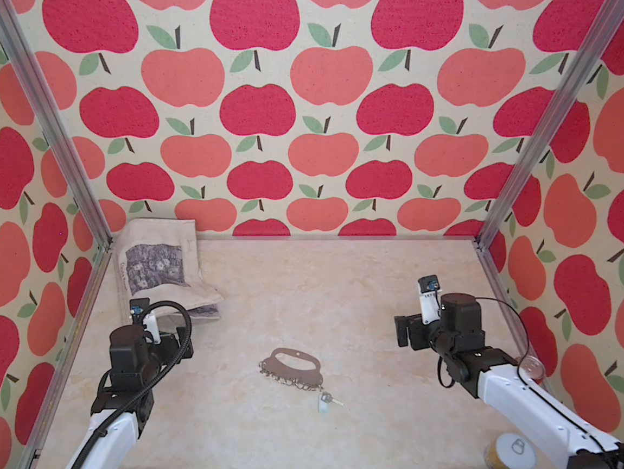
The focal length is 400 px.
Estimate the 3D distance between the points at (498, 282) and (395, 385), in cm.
52.0
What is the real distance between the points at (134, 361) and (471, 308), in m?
0.562
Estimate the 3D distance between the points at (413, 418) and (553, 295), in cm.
46.1
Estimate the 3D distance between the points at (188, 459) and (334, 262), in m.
0.664
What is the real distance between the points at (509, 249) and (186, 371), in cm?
96.7
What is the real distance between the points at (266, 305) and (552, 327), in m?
0.710
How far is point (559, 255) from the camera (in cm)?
95.1
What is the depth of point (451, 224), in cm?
123.6
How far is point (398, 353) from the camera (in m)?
0.986
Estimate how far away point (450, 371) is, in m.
0.658
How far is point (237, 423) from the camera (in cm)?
87.2
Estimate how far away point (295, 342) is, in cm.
100.4
